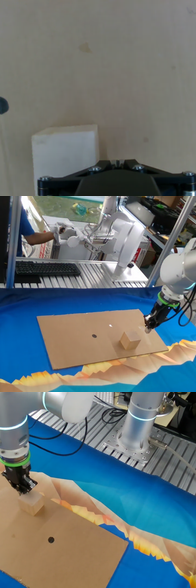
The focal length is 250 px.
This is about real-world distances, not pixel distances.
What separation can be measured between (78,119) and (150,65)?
11.0 cm

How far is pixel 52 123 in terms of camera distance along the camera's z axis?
0.302 meters

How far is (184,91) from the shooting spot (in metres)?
0.295

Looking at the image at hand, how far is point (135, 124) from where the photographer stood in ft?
0.976

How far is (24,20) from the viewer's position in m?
0.305

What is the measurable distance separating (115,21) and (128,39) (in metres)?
0.027

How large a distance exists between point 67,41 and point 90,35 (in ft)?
0.094

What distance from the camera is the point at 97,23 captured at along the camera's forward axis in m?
0.301

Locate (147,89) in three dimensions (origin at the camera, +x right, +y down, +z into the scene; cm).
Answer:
(6.1, -1.0, 29.7)

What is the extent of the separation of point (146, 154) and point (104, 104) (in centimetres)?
8.0

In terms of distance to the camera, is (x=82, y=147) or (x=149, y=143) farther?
(x=149, y=143)

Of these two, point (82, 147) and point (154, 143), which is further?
point (154, 143)

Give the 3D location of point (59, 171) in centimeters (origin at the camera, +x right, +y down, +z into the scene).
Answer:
(-3.4, 6.5, 22.1)

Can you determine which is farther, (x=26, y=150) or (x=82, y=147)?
(x=26, y=150)

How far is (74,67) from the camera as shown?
0.990ft

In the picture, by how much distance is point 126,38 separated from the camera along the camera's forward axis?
29.9 cm

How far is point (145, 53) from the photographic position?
0.298 meters

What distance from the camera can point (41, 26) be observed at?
304 mm

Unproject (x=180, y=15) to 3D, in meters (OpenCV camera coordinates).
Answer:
(0.101, -0.101, 0.297)

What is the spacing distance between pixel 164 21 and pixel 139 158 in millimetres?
170

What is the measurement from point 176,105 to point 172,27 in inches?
3.80
